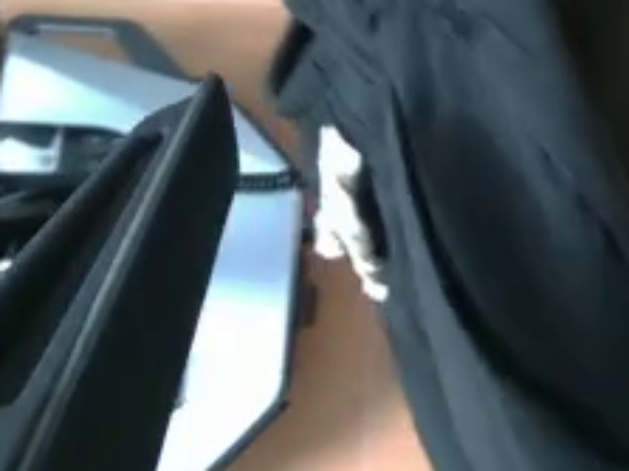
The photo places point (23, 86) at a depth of 105 centimeters.
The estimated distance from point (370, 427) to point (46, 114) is 56 centimeters.
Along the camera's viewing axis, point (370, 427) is 124 centimeters out.
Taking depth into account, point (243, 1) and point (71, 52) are 33 centimeters apart.
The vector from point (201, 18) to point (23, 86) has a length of 34 centimeters.
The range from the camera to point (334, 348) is 126 centimeters.
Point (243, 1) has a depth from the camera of 132 centimeters.
